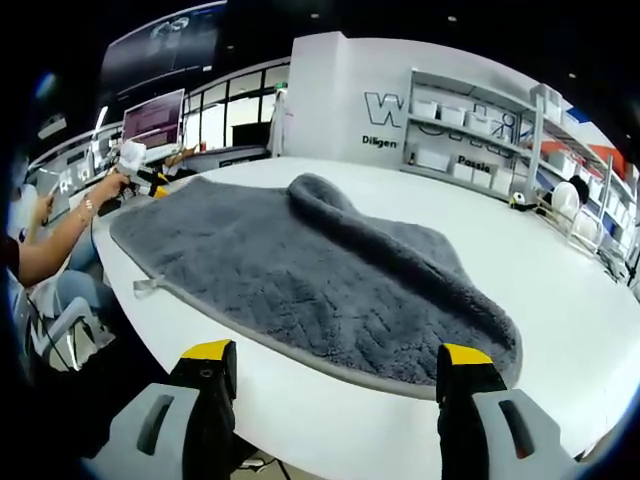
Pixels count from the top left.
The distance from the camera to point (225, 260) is 0.22 meters.
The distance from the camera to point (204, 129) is 3.83 meters.
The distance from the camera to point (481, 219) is 0.47 meters.
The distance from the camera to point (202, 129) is 3.85 meters.
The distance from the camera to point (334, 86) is 2.12 meters.
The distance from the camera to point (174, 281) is 0.18 meters.
